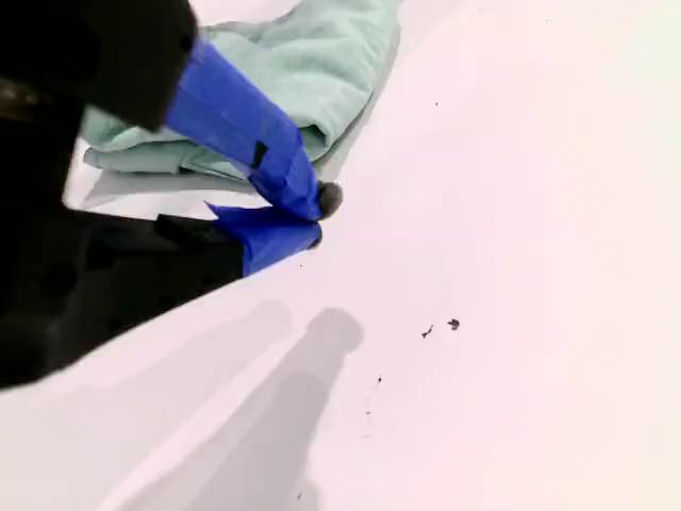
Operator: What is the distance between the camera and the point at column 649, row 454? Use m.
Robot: I'd say 0.092m.
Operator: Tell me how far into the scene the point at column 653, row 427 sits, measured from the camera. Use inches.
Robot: Its depth is about 3.8in.
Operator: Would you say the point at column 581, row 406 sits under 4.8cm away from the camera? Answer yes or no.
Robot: no
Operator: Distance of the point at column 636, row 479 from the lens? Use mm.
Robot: 89mm.
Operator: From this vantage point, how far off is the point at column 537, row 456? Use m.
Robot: About 0.098m from the camera.
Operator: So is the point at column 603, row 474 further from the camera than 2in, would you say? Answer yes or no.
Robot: yes
